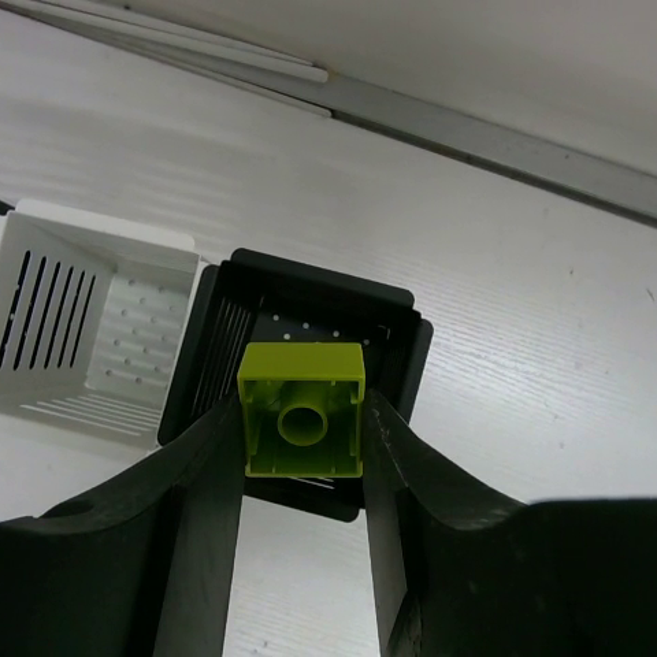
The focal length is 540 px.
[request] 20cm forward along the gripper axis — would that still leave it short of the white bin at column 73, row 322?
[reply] Nope.
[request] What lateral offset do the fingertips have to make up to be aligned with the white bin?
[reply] Left: 12.1cm.
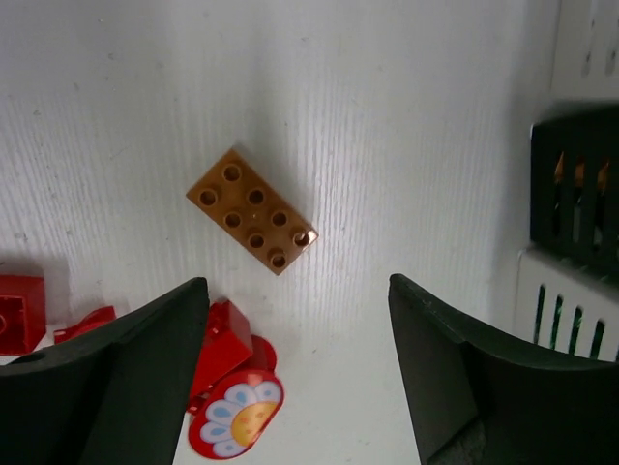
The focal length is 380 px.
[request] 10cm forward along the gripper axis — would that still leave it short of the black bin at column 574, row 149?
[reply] Nope.
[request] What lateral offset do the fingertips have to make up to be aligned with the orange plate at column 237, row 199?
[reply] Left: 3.0cm.
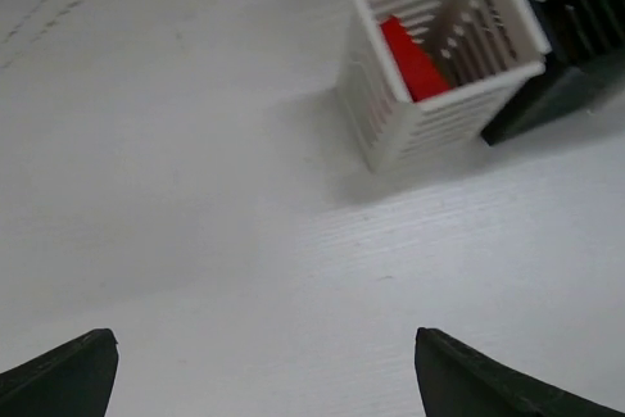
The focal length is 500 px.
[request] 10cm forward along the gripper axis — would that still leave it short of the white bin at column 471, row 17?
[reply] Yep.
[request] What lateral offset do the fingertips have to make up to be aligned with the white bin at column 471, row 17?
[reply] Right: 12.2cm.
